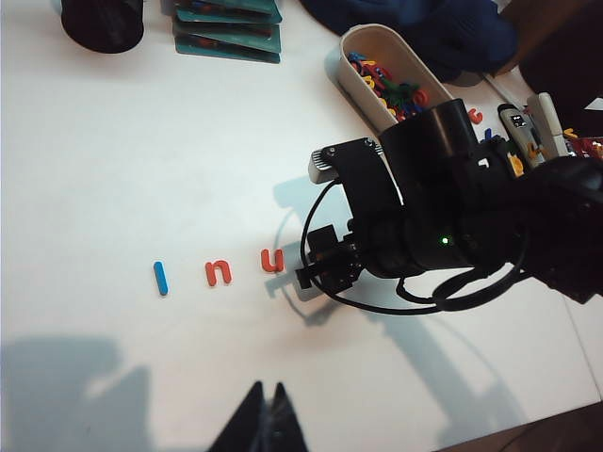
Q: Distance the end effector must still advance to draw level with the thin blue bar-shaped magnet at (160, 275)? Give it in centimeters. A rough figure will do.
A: Around 26 centimeters to go.
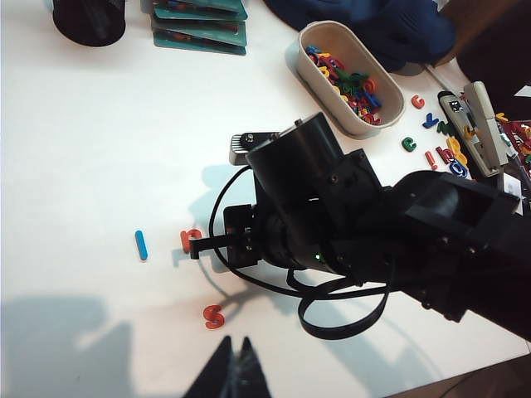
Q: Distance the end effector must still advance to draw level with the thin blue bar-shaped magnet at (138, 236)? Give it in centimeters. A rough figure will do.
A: Around 26 centimeters to go.
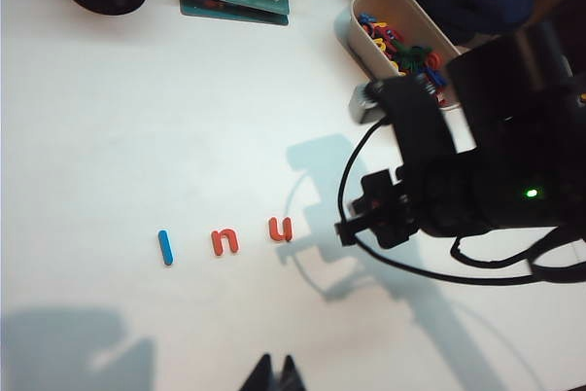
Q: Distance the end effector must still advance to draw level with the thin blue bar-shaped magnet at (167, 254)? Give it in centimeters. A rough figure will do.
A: Around 25 centimeters to go.
